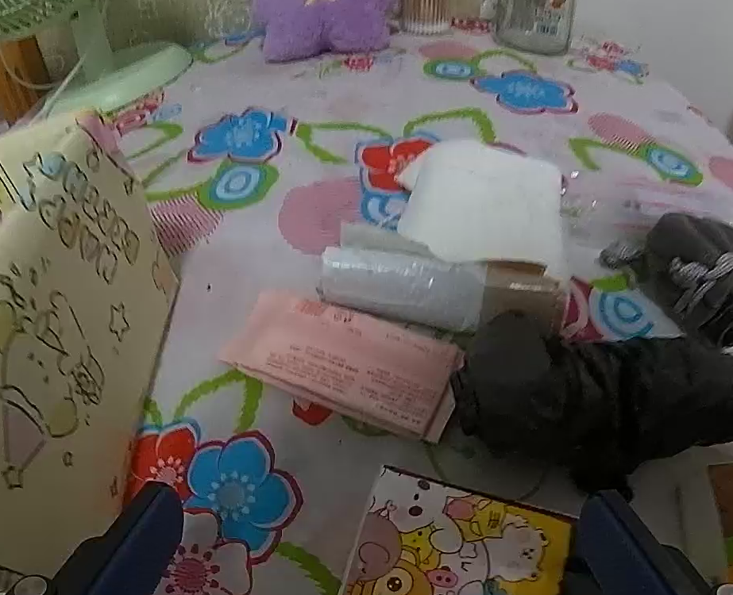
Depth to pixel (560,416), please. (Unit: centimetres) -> 12.9
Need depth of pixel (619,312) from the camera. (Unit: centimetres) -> 19.5
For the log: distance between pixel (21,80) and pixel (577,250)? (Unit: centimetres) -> 64.1
